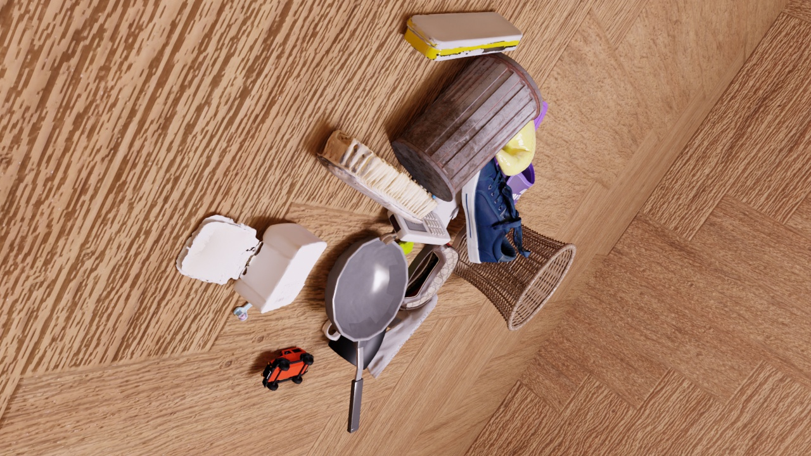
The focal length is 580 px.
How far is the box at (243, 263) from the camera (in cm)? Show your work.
Edge pixels: (197, 227), (306, 281)
Actual span across the line of sight ≈ 15.1 cm
Span in pixels = √((306 - 197)² + (281 - 227)²) = 122 px
Depth = focal length × actual span / span in pixels = 580 × 15.1 / 122 = 71.8 cm
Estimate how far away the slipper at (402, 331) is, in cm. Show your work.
Edge pixels: (435, 294), (370, 373)
Actual span across the line of sight ≈ 21.0 cm
Span in pixels = √((435 - 370)² + (373 - 294)²) = 102 px
Depth = focal length × actual span / span in pixels = 580 × 21.0 / 102 = 119.4 cm
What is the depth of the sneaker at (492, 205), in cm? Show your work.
Edge pixels: (485, 165), (511, 261)
Actual span across the line of sight ≈ 18.4 cm
Span in pixels = √((511 - 485)² + (261 - 165)²) = 99 px
Depth = focal length × actual span / span in pixels = 580 × 18.4 / 99 = 107.8 cm
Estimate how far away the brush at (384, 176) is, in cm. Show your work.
Edge pixels: (325, 142), (426, 215)
Actual span across the line of sight ≈ 17.6 cm
Span in pixels = √((426 - 325)² + (215 - 142)²) = 125 px
Depth = focal length × actual span / span in pixels = 580 × 17.6 / 125 = 81.7 cm
